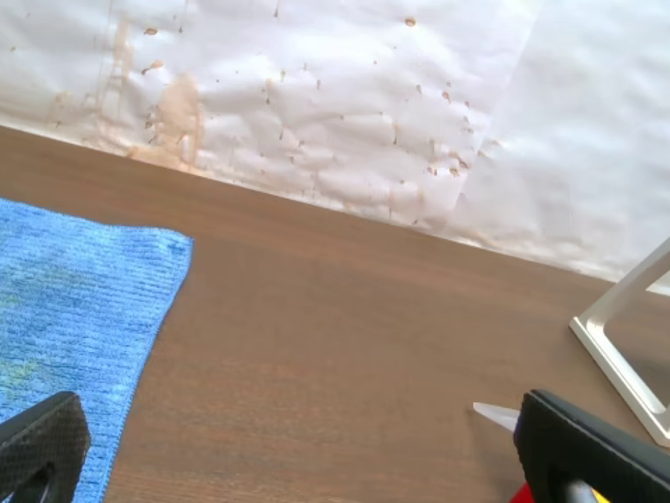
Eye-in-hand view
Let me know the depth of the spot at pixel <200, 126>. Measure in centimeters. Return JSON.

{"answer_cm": 57.9}

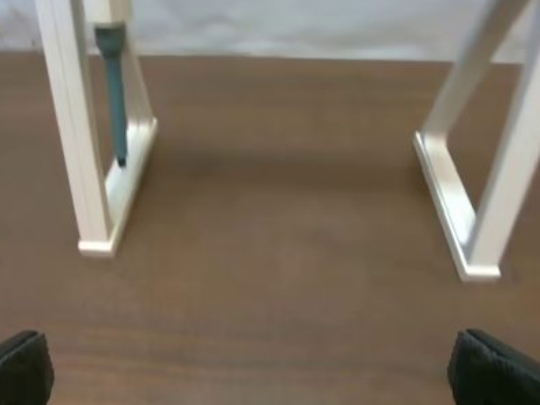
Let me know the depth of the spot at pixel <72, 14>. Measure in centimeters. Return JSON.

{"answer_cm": 24.1}

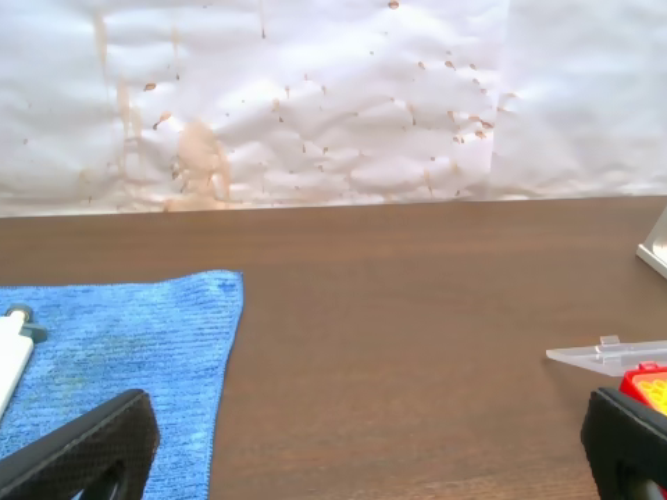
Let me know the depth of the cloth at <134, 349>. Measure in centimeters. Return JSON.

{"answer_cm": 37.5}

